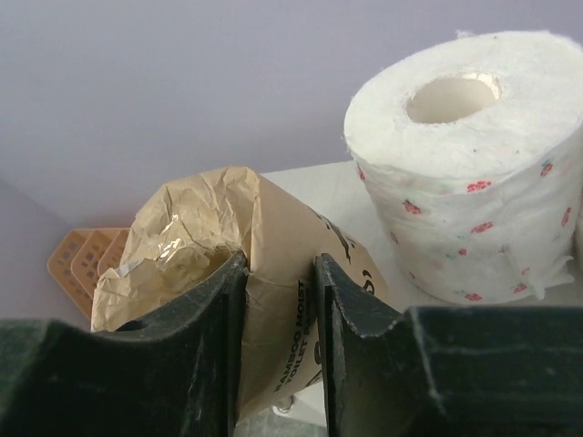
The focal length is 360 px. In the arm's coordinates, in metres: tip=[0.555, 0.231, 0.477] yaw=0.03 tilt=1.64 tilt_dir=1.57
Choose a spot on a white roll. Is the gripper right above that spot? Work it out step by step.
White roll: at (465, 136)
Spot straight below the gripper: (290, 256)
Offset right in the image ≈ 0.081 m
Offset up in the image ≈ 0.037 m
Image right, in the arm's axes = (cos(yaw), sin(yaw)) = (cos(0.03), sin(0.03)) = (1.000, 0.030)
Image up, in the arm's axes = (-sin(yaw), cos(yaw)) = (-0.030, 1.000)
Move = offset right × image right + offset up × image up = 0.081 × (1.000, 0.030) + 0.037 × (-0.030, 1.000) = (0.080, 0.039) m
Goal = tip + move = (0.555, 0.231) + (0.080, 0.039) = (0.635, 0.270) m
Length of the move = √(0.080² + 0.039²) = 0.089 m
Lined up (within 0.02 m)? 0.089 ≥ 0.02, so no
